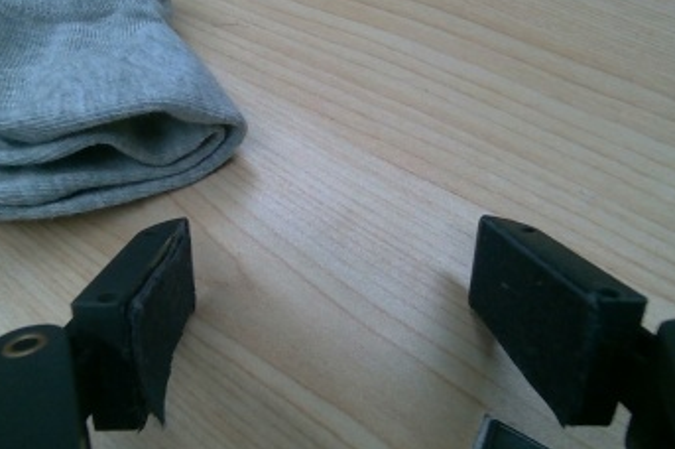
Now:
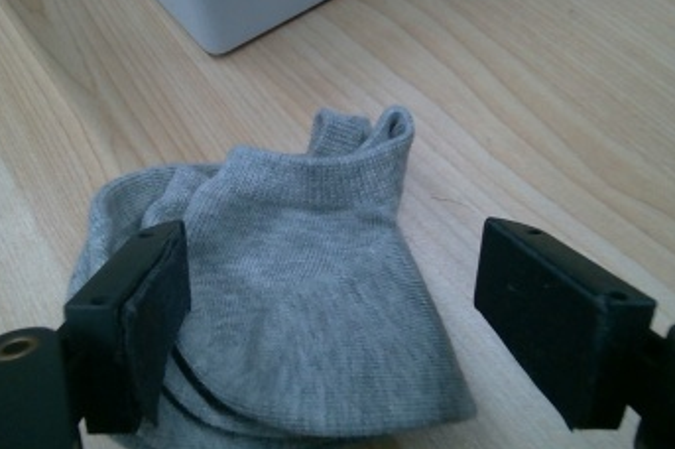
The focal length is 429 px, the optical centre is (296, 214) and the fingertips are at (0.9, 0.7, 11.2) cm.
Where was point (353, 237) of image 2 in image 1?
[123, 31]
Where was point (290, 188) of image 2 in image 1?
[57, 1]
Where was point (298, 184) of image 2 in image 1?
out of view
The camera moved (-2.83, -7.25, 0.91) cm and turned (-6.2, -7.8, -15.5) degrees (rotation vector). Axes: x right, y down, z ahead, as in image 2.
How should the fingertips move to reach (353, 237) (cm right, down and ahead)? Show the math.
Same point in image 1: (123, 31)
Lens distortion: small
Without the rotation = (123, 31) rotated by (6.2, 7.8, 15.5) degrees = (241, -52)
Shift in y = -52 − 237 = -289 px
Pixels from centre = -52 − 214 = -266 px
Depth = (focal length × move down − pixels from centre × move ahead) / shift = (429 × (-7.25) − (-266) × 0.91) / (-289) = (-3110.25 − (-242.06)) / (-289) = -2868.19 / (-289) = 9.9 cm
Right of the camera = (x − centre x) × depth / focal length = (353 − 296) × 9.9 / 429 = 1.3 cm
Down from the camera = (y − centre y) × depth / focal length = (237 − 214) × 9.9 / 429 = 0.5 cm
From the fingertips = (right, down, depth) − fingertips = (1.3, 0.5, 9.9) − (0.9, 0.7, 11.2) = (0.4, -0.2, -1.3) cm
Between the fingers? yes
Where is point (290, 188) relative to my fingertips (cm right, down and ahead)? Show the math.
Same point in image 1: (57, 1)
Lens distortion: small
Without the rotation = (57, 1) rotated by (6.2, 7.8, 15.5) degrees = (185, -96)
Shift in y = -96 − 188 = -284 px
Pixels from centre = -96 − 214 = -310 px
Depth = (focal length × move down − pixels from centre × move ahead) / shift = (429 × (-7.25) − (-310) × 0.91) / (-284) = (-3110.25 − (-282.1)) / (-284) = -2828.15 / (-284) = 10.0 cm
Right of the camera = (x − centre x) × depth / focal length = (290 − 296) × 10.0 / 429 = -0.1 cm
Down from the camera = (y − centre y) × depth / focal length = (188 − 214) × 10.0 / 429 = -0.6 cm
From the fingertips = (right, down, depth) − fingertips = (-0.1, -0.6, 10.0) − (0.9, 0.7, 11.2) = (-1.0, -1.3, -1.2) cm
Between the fingers? maybe
